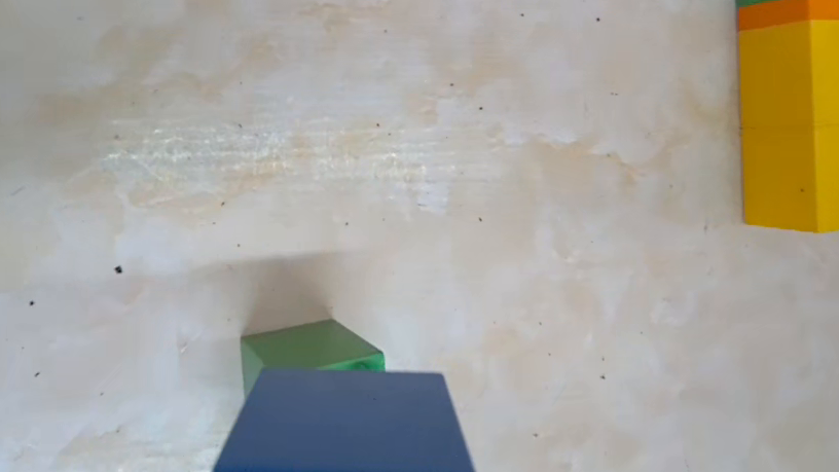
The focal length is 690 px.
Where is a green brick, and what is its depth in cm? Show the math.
Location: (315, 346)
Opposite edges: (242, 363), (368, 342)
Apparent size = √((368 − 242)² + (363 − 342)²) = 128 px
True size ≈ 3.7 cm
Depth = focal length × true size / apparent size = 690 × 3.7 / 128 = 19.9 cm
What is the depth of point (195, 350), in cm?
20.9
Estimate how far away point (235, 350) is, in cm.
21.3
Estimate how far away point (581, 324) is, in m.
0.26
